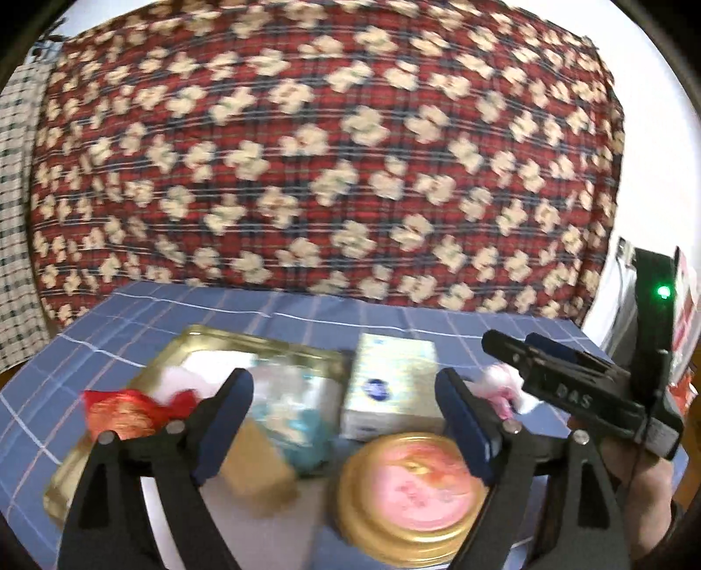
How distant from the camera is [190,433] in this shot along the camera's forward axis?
0.068 metres

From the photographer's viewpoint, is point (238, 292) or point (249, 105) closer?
point (249, 105)

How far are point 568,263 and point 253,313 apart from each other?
756 mm

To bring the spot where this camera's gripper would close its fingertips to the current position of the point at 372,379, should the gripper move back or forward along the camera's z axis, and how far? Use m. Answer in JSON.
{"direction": "forward", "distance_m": 0.120}

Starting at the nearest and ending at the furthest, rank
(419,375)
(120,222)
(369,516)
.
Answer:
(369,516) < (419,375) < (120,222)

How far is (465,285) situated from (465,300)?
3.8 centimetres

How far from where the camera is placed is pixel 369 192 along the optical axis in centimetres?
43.8

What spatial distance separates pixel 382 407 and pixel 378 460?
0.057 meters

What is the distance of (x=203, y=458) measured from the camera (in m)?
0.063

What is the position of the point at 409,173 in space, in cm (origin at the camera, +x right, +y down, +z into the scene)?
(11.7, -22.2, 42.5)

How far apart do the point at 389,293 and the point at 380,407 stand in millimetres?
348

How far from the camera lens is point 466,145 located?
0.403 m

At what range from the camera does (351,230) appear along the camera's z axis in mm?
470

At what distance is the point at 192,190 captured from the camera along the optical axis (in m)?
0.412

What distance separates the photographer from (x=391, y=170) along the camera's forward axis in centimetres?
42.0

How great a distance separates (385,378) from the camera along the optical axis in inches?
9.91

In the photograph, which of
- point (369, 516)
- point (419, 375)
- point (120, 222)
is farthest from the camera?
point (120, 222)

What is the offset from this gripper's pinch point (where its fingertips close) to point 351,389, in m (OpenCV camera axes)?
(0.008, 0.048, 0.107)

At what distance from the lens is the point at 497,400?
0.260 m

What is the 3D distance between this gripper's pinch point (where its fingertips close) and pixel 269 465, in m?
0.087

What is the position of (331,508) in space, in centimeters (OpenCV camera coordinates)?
(-0.9, 16.5, 16.5)

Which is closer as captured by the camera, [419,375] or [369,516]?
[369,516]

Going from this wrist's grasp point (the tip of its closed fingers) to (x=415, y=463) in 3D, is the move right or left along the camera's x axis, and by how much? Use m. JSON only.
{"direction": "right", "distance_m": 0.054}

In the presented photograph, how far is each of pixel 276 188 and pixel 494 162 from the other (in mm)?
423

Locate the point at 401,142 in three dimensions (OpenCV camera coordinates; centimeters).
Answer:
(10.1, -27.1, 39.6)

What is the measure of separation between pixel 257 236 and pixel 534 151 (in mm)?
613

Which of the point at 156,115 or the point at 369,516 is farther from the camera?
the point at 156,115
